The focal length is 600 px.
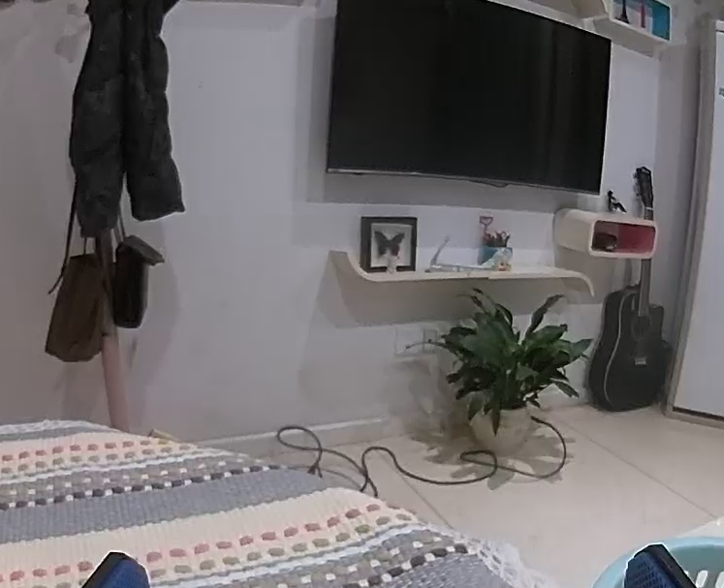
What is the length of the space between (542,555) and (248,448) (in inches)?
37.22

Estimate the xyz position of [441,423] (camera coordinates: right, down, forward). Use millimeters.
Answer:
(285, 462, 2085)

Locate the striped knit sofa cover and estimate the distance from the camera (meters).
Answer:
(97, 525), 0.294 meters

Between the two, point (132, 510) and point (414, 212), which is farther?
point (414, 212)

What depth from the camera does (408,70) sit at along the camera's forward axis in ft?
5.693

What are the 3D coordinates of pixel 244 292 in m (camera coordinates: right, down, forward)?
(-0.346, -0.011, 1.745)

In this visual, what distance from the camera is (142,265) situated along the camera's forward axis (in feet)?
4.494

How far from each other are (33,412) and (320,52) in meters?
1.355

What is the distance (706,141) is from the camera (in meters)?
2.110

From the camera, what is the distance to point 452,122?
1.828 meters

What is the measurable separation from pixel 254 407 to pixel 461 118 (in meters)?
1.125

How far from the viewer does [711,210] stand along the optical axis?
2.080m

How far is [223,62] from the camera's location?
1.590 meters

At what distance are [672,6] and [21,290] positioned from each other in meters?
2.707

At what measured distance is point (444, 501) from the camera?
161.6cm

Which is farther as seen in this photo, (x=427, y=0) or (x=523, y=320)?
(x=523, y=320)

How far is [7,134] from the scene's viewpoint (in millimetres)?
1388

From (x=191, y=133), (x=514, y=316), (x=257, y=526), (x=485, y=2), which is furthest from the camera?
(x=514, y=316)
